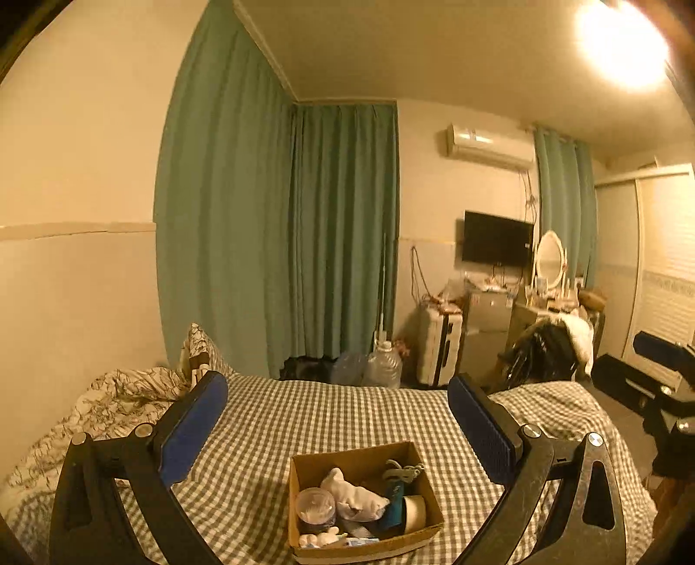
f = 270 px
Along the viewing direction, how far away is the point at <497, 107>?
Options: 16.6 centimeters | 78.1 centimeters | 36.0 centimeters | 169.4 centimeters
169.4 centimeters
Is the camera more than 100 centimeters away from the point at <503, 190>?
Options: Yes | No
Yes
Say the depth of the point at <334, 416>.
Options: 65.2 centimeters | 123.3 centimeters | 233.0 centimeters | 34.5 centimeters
65.2 centimeters
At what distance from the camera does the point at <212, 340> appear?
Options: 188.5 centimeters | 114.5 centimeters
114.5 centimeters
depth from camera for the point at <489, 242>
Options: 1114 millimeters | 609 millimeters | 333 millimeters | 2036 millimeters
2036 millimeters
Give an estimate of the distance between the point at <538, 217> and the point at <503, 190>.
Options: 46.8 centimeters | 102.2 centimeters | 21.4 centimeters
46.8 centimeters
